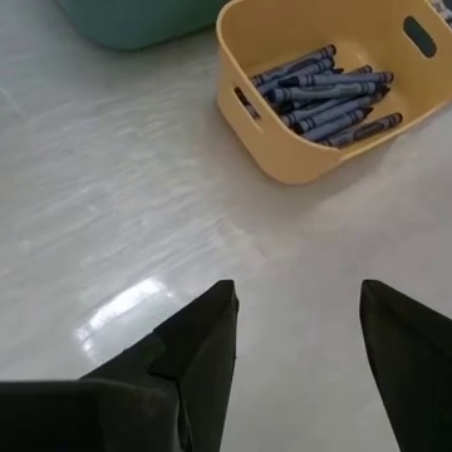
Q1. In the gripper frame, what is the left/right and up/down move toward the yellow bin @ column 345, row 88?
A1. 0.048 metres to the right, then 0.052 metres up

Q2. Is the yellow bin @ column 345, row 88 still farther away than 0.09 metres along the line the tool tip is pointing?
A2. Yes

